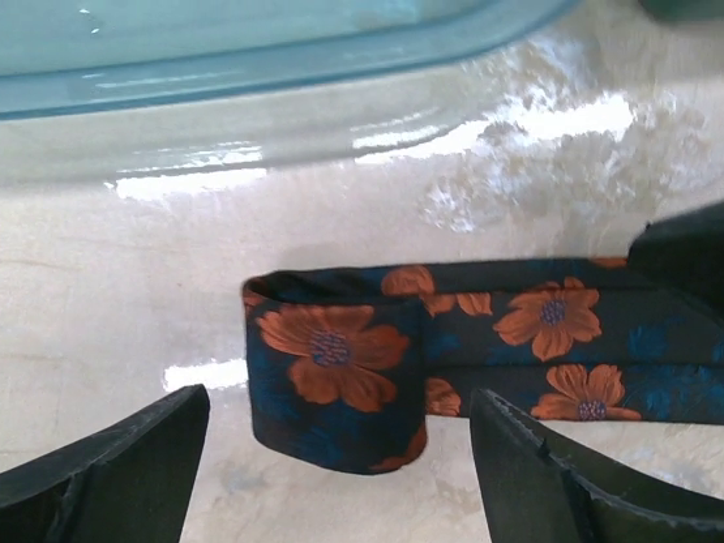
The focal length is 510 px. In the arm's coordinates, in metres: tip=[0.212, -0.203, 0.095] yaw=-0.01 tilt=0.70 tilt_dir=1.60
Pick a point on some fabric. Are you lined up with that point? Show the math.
Fabric: pixel (358, 351)
Where the gripper would land if lowered straight down: (341, 379)
Error right in the image ≈ 0.005 m
Error up in the image ≈ 0.010 m
Image right, in the arm's axes = (cos(yaw), sin(yaw)) = (cos(-0.01), sin(-0.01)) = (1.000, -0.010)
Image up, in the arm's axes = (-sin(yaw), cos(yaw)) = (0.010, 1.000)
Move = error right · image right + error up · image up = 0.005 · (1.000, -0.010) + 0.010 · (0.010, 1.000) = (0.005, 0.010) m
Target = tip + move = (0.212, -0.203) + (0.005, 0.010) = (0.217, -0.193) m
Distance to move = √(0.005² + 0.010²) = 0.011 m
Lined up (within 0.02 m)? 0.011 < 0.02, so yes
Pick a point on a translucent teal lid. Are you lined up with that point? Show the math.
Translucent teal lid: pixel (24, 58)
Where the gripper would land if lowered straight down: (341, 379)
Error right in the image ≈ -0.138 m
Error up in the image ≈ 0.123 m
Image right, in the arm's axes = (cos(yaw), sin(yaw)) = (cos(-0.01), sin(-0.01)) = (1.000, -0.010)
Image up, in the arm's axes = (-sin(yaw), cos(yaw)) = (0.010, 1.000)
Move = error right · image right + error up · image up = -0.138 · (1.000, -0.010) + 0.123 · (0.010, 1.000) = (-0.137, 0.124) m
Target = tip + move = (0.212, -0.203) + (-0.137, 0.124) = (0.075, -0.079) m
Distance to move = √((-0.137)² + 0.124²) = 0.185 m
Lined up (within 0.02 m)? 0.185 ≥ 0.02, so no
